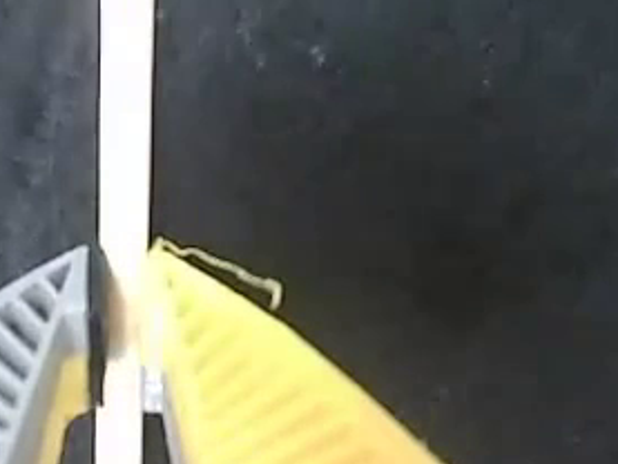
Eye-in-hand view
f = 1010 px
More than 30 cm between the camera and pixel [215, 47]?
nope
In this picture, how far from the camera is pixel [295, 315]? Report lengths in centimeters.
13.0 cm
Work out how far pixel [369, 59] is from the camera's viewpoint. Report lengths in centimeters.
11.6 cm
Give the depth of pixel [523, 237] relative to the camera. Report lengths in centimeters.
12.9 cm
Any idea how far pixel [295, 315] is from pixel [523, 237]? Report lengths in centimeters.
2.9 cm
